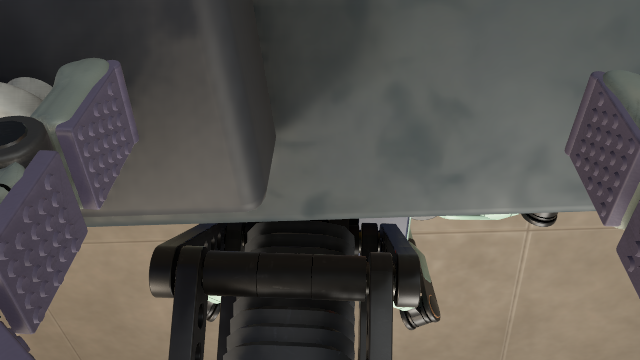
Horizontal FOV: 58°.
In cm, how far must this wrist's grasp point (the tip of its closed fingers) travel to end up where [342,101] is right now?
7.5

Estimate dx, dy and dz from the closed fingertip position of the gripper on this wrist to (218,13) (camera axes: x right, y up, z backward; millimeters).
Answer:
(-33, 24, -9)

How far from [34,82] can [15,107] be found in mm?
24

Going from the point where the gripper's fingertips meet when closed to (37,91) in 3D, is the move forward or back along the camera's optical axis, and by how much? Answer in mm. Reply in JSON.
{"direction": "forward", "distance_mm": 19}

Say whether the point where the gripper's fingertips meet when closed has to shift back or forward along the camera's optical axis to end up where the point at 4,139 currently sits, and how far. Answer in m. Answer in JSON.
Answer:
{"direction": "back", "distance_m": 0.032}

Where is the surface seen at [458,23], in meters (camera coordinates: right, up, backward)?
(0.046, 0.052, -0.191)

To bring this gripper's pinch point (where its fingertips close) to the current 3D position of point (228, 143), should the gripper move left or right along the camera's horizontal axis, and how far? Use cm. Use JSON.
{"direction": "left", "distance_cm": 3.5}

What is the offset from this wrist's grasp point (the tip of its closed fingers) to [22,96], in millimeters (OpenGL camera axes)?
(-80, 2, -3)

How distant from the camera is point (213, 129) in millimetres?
169

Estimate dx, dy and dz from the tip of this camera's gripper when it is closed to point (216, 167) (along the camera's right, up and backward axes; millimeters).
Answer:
(-39, -14, -39)

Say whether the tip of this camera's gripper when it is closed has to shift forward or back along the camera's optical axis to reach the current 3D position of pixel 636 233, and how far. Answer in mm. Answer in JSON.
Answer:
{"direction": "back", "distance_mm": 30}

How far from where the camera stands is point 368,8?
18.9 centimetres

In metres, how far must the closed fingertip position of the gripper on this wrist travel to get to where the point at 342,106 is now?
0.077

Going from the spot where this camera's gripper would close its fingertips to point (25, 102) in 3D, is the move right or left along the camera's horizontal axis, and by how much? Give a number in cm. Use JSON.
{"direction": "left", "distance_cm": 7.9}

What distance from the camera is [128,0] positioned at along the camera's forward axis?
0.472 feet

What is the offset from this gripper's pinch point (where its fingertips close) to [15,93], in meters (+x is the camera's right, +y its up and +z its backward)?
(-0.082, 0.003, -0.002)

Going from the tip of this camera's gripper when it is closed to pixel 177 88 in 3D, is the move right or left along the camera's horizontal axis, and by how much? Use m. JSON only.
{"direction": "left", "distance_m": 0.047}

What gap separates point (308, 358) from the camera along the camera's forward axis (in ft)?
1.982
